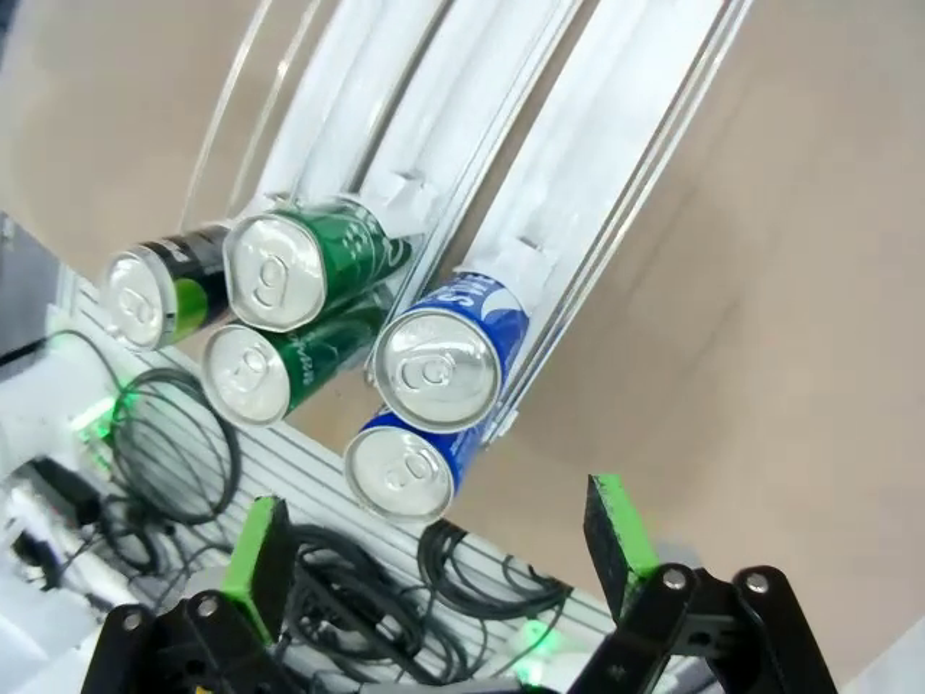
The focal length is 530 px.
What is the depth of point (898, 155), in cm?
23.5
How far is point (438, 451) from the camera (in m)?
0.21
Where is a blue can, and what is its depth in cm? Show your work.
Pixel: (444, 354)
Edges: (415, 304), (493, 404)
Size in pixels = sqrt((493 - 415)^2 + (404 - 304)^2) = 127 px
Actual size ≈ 4.8 cm
Depth = focal length * actual size / size in pixels = 530 * 4.8 / 127 = 20.0 cm
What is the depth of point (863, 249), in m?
0.26
